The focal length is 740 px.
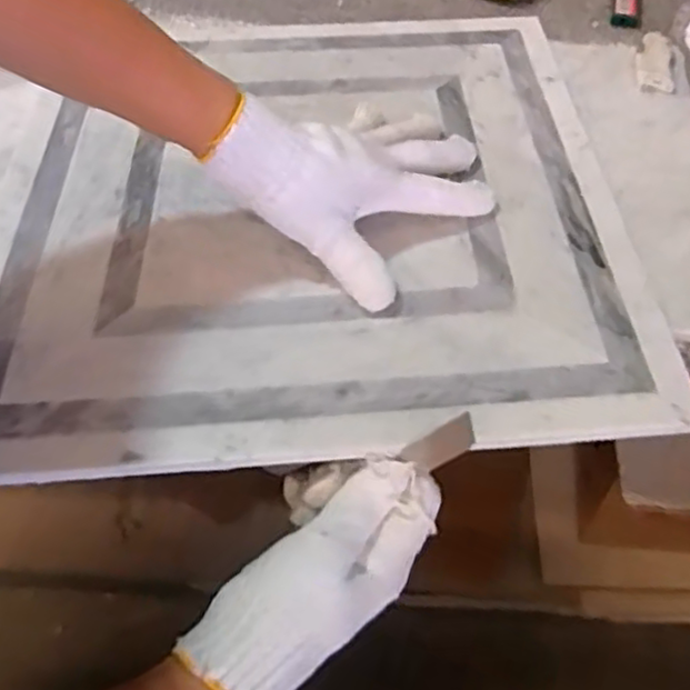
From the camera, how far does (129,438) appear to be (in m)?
0.38

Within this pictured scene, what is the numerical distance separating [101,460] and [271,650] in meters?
0.12

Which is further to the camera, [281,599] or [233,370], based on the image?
[233,370]

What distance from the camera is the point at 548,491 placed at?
1.00m

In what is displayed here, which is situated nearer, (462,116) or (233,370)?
(233,370)

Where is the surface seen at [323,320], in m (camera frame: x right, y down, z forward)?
(-0.011, -0.016, 0.416)

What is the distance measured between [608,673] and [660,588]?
0.23 metres

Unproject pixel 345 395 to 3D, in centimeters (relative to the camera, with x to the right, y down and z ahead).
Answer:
(0.1, 2.4, 38.7)

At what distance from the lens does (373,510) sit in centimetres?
37.2

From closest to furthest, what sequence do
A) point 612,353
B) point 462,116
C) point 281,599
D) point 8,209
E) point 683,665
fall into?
point 281,599, point 612,353, point 8,209, point 462,116, point 683,665

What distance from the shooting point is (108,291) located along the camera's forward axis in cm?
43.4

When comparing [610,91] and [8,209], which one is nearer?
[8,209]

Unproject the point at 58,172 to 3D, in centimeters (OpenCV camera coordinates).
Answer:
(-19.5, -12.0, 50.7)

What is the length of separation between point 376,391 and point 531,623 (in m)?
0.93

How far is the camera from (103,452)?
37.3 cm

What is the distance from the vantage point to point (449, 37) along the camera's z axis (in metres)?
0.59

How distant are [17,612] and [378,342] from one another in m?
0.97

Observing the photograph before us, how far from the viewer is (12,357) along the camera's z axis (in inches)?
15.94

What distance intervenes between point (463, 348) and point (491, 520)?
2.157 ft

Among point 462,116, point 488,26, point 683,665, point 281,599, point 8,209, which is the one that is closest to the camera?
point 281,599

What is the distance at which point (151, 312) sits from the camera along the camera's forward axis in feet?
1.39

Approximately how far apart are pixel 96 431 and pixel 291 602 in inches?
5.05

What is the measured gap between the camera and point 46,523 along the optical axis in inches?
42.65
